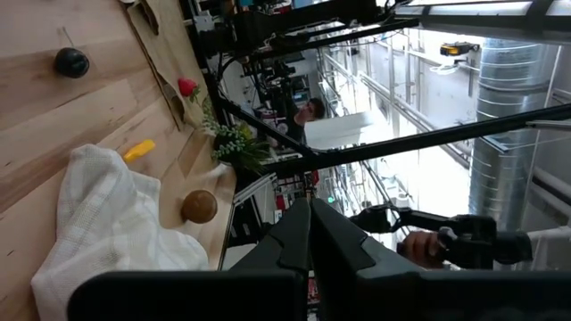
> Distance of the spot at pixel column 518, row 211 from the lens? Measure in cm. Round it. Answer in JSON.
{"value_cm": 229}
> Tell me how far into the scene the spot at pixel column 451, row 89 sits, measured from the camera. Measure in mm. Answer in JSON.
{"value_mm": 3181}
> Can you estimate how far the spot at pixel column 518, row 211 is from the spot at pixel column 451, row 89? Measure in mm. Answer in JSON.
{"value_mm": 1502}
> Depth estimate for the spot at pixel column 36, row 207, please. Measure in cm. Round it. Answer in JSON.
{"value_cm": 21}
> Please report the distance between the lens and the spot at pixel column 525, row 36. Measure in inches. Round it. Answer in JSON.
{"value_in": 64}
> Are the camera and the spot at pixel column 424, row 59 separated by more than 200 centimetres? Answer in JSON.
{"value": true}
